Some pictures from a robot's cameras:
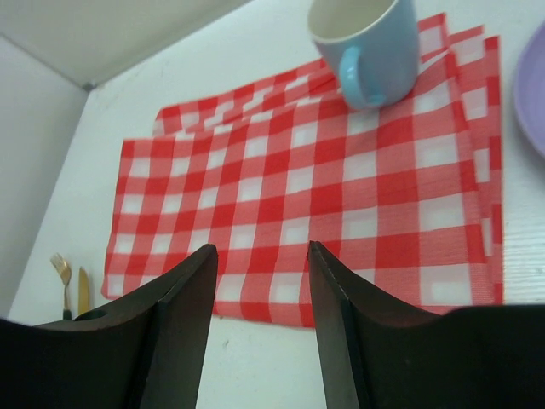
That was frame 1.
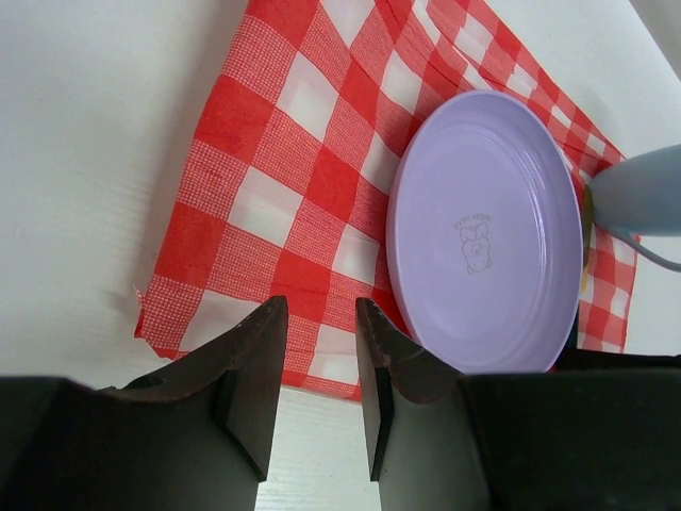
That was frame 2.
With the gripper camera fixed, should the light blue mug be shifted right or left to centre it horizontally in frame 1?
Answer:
left
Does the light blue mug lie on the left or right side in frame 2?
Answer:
right
